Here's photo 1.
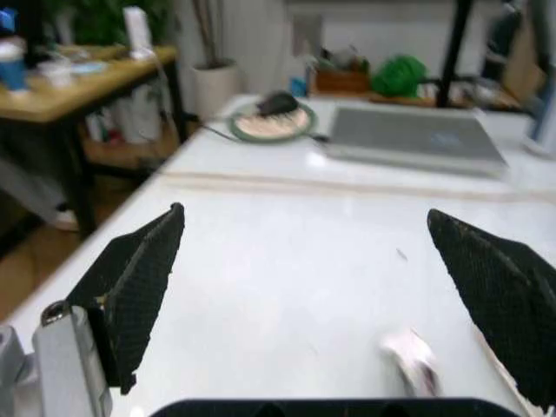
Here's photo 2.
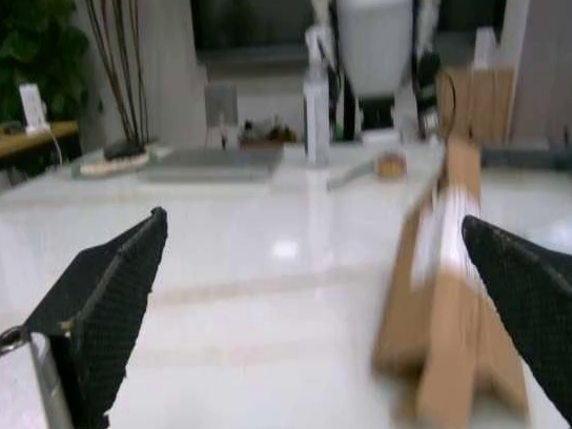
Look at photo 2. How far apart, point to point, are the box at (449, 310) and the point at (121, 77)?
Around 2.77 metres.

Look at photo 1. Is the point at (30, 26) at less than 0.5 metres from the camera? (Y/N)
N.

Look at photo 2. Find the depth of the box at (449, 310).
Around 0.26 metres.

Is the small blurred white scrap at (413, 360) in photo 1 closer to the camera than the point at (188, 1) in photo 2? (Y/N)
Y.

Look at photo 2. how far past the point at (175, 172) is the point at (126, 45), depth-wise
Around 1.84 metres.

